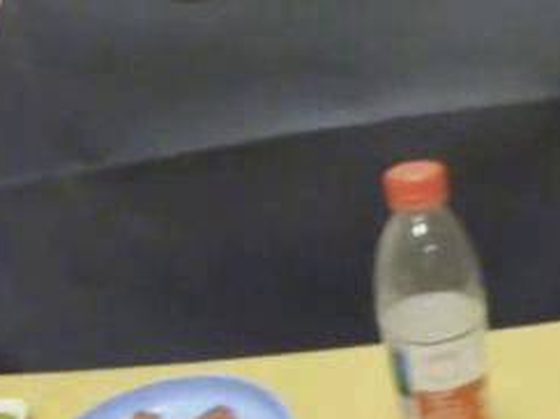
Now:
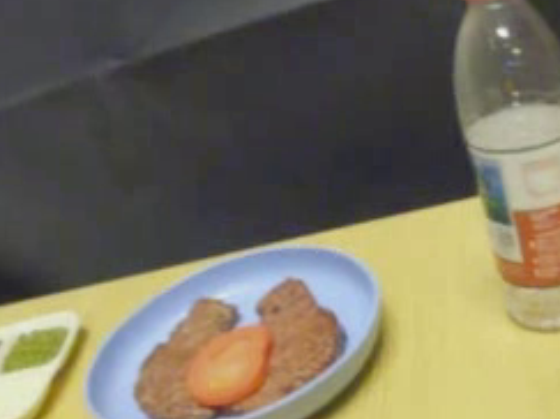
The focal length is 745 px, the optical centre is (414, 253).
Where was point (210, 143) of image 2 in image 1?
[162, 253]
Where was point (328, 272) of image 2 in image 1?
[254, 405]
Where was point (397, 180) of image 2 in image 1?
[328, 316]
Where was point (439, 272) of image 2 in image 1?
[353, 417]
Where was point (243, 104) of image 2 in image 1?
[196, 221]
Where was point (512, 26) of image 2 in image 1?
[430, 226]
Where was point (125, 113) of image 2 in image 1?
[86, 215]
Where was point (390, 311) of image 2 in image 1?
out of view
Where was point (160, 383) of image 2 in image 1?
out of view
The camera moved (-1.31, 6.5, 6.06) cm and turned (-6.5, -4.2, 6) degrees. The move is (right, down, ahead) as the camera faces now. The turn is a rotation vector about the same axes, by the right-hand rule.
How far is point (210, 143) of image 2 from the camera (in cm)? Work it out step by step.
Same point in image 1: (162, 253)
Lens distortion: too large to triangulate
Depth ≈ 72.9 cm
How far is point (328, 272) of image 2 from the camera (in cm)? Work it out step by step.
Same point in image 1: (254, 405)
Lens distortion: too large to triangulate
Depth ≈ 53.2 cm
